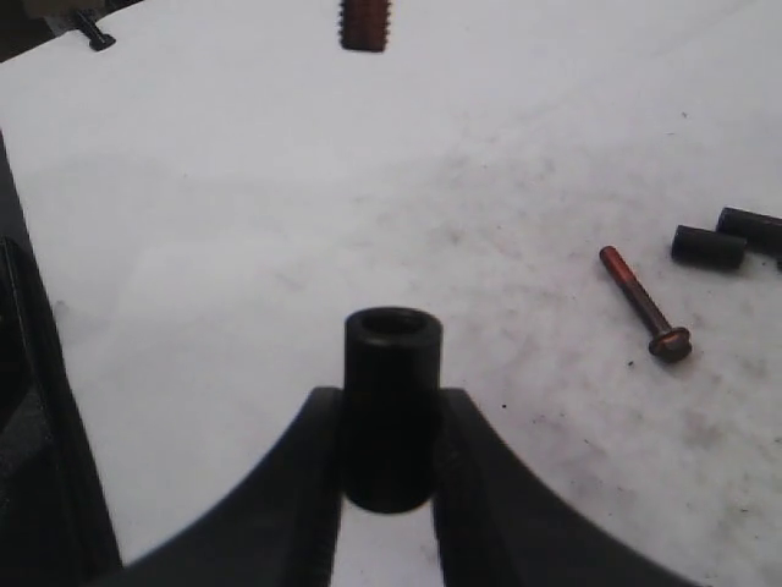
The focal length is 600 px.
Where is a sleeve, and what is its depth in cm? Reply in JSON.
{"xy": [391, 355], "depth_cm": 10.5}
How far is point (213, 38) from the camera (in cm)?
55.5
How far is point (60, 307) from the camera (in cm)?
38.5
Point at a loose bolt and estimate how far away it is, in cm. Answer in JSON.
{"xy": [646, 307], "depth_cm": 31.1}
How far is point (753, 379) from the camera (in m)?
0.289
